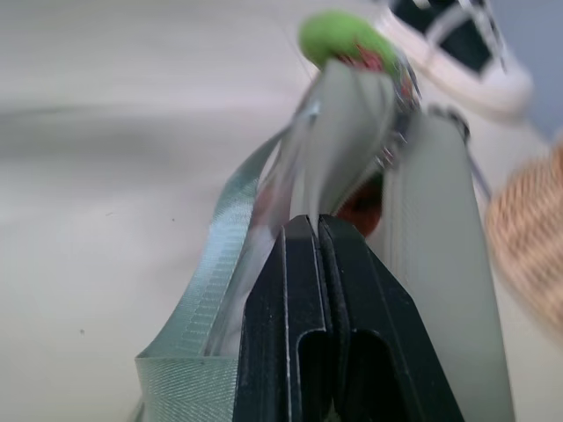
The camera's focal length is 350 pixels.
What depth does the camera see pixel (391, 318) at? 6.0 cm
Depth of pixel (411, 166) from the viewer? 12.5 cm
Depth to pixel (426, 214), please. 11.4 cm
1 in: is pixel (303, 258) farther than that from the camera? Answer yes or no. yes
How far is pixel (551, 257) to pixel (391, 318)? 30.6 cm
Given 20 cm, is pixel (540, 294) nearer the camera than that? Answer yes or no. no
